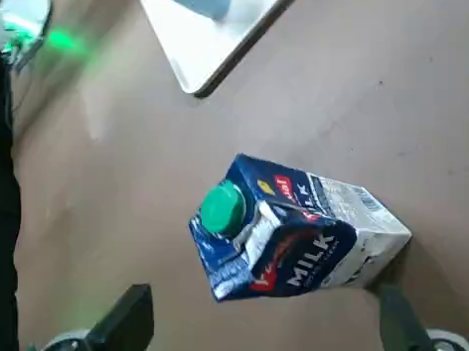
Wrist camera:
Operator: how far forward must the claw go to be level with the upright milk carton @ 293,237
Reply in plain English.
Robot: Around 7.5 cm to go.
Operator: Where does the upright milk carton sit, left or right, with respect to the gripper? Reply in plain English.
Robot: Right, as far as I can tell.
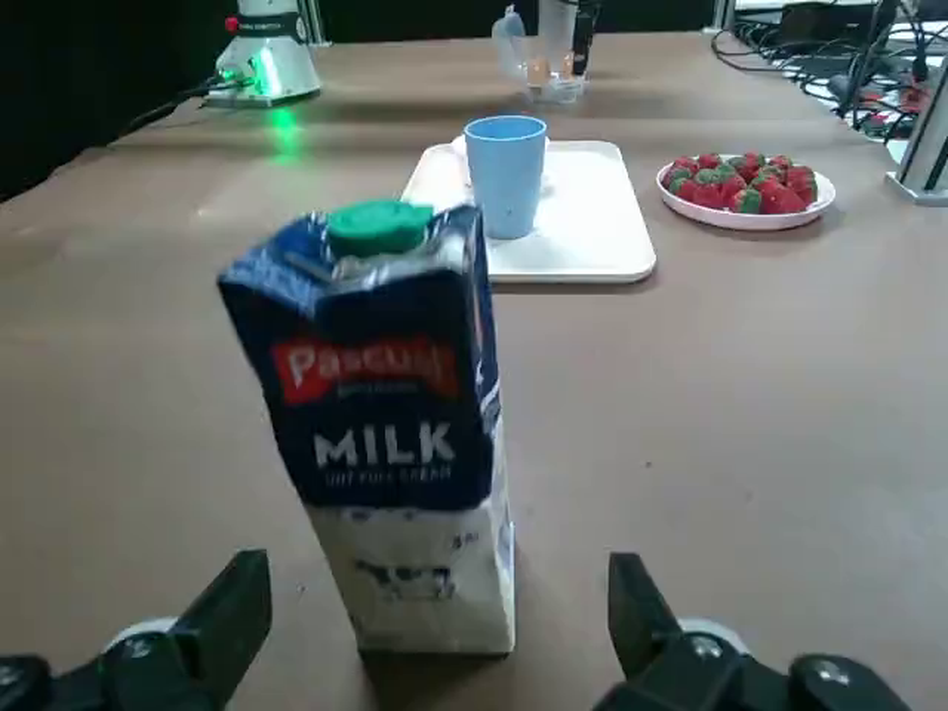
Operator: how far forward must the claw go to be level with the carton @ 391,431
Reply in plain English.
Robot: Around 2.2 cm to go.
Operator: Where does the carton @ 391,431 sit, left or right, with respect to the gripper? Reply in plain English.
Robot: Left, as far as I can tell.
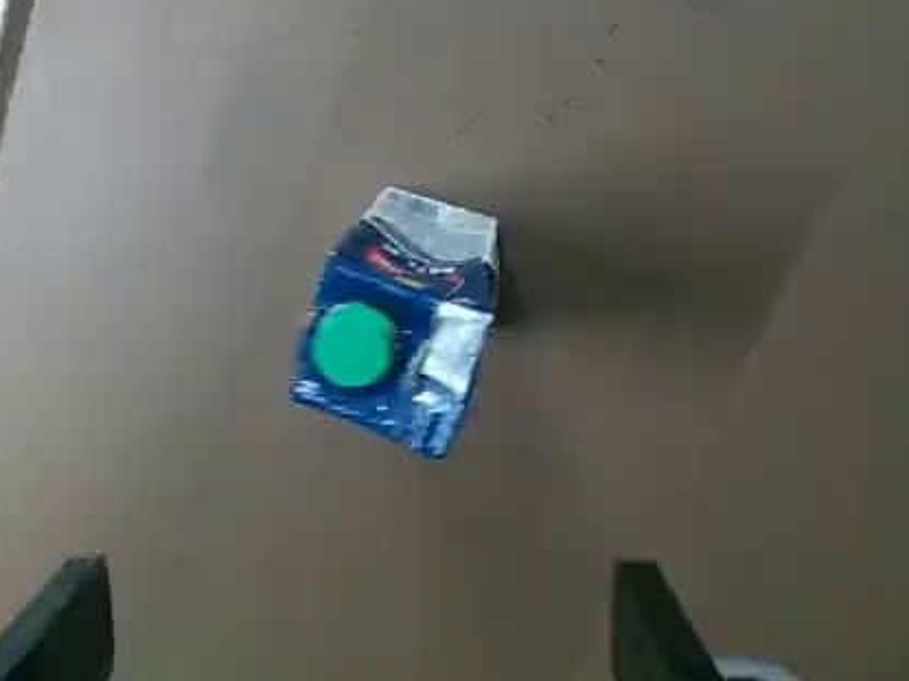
Operator: how far forward must the claw go to be level with the milk carton @ 393,325
Reply in plain English.
Robot: Around 18.9 cm to go.
